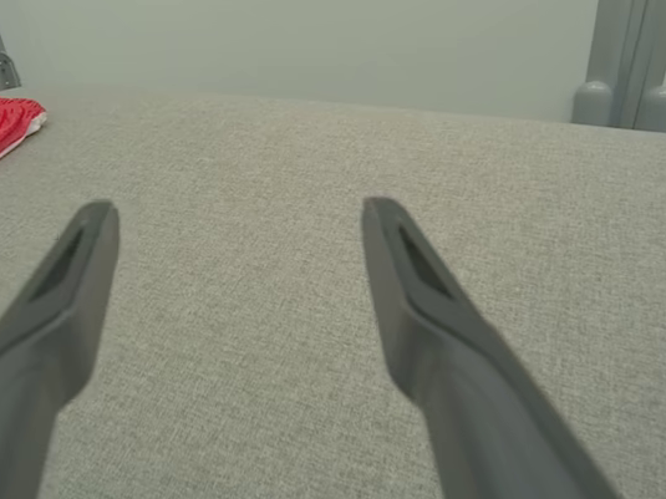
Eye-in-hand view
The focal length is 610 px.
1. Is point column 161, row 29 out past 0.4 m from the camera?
Yes
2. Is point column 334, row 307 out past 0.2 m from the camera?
Yes
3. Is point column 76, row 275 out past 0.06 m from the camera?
Yes
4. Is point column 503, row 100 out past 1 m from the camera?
No
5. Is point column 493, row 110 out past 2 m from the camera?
No
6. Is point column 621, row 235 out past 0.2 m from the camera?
Yes
